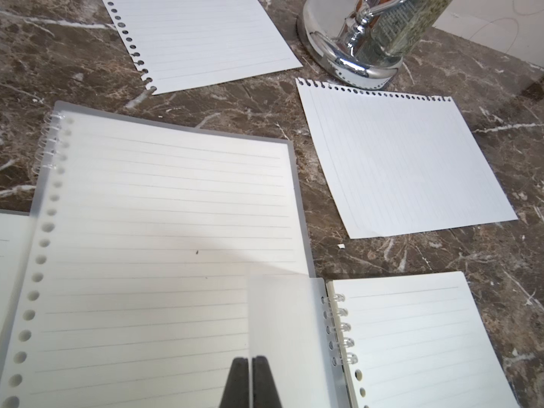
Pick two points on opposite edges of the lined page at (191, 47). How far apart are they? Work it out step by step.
Real size ≈ 17.6 cm
Opposite edges: (126, 47), (288, 47)
Size in the image = 288 - 126 = 162 px
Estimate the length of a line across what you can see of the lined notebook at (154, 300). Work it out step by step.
Real size ≈ 13.2 cm
Opposite edges: (25, 275), (247, 319)
Size in the image = √((247 - 25)² + (319 - 275)²) = 226 px
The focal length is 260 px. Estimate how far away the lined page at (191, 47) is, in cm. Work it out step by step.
Distance = focal length × real size / size in the image = 260 × 17.6 / 162 = 28.2 cm
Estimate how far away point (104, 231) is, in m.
0.164
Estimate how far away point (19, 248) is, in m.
0.148
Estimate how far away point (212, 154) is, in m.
0.209
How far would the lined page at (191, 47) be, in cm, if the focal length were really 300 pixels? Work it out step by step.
Distance = focal length × real size / size in the image = 300 × 17.6 / 162 = 32.6 cm
